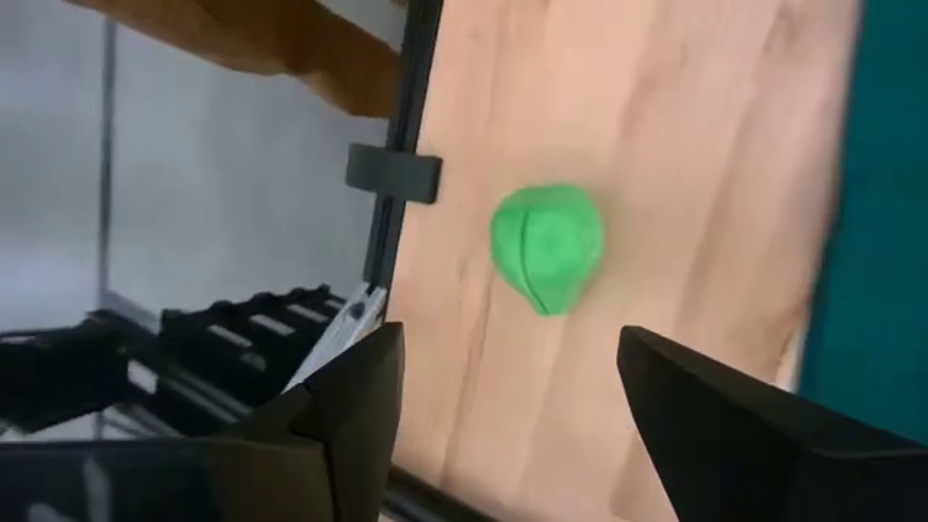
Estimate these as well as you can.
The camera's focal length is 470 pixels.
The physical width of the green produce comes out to five centimetres.
